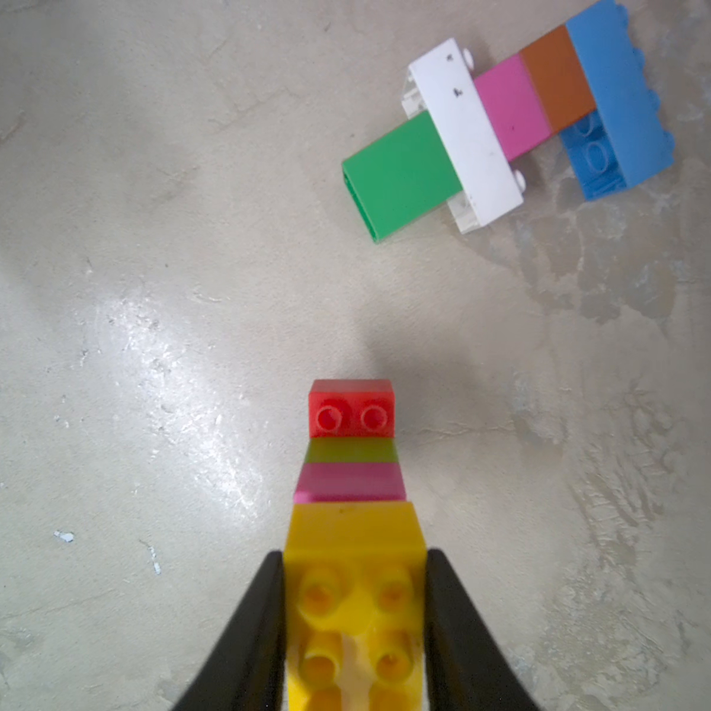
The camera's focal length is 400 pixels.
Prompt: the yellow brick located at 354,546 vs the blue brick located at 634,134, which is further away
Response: blue brick

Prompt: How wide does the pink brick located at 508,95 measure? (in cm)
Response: 2.0

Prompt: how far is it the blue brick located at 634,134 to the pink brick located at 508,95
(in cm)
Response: 5.3

